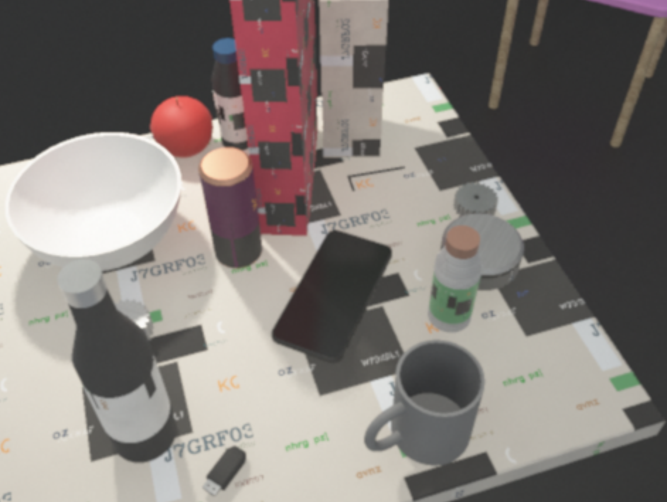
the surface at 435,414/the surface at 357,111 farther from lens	The surface at 357,111.
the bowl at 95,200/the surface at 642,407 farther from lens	The bowl at 95,200.
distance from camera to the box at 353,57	0.82 m.
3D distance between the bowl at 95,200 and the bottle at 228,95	0.20 m.
